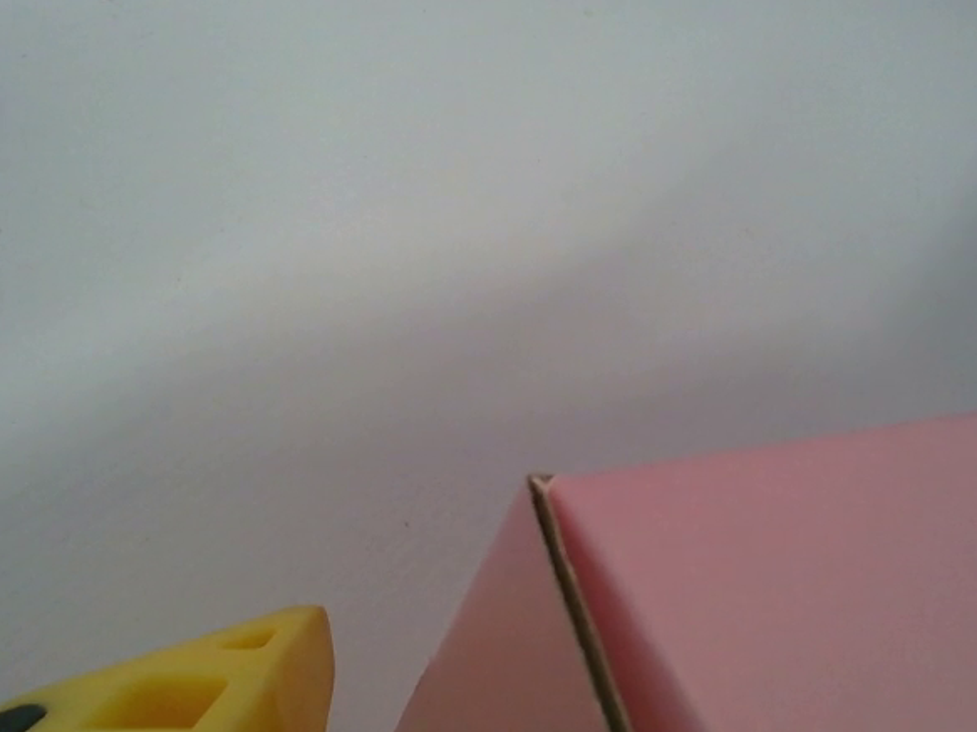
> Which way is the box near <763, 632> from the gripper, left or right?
right
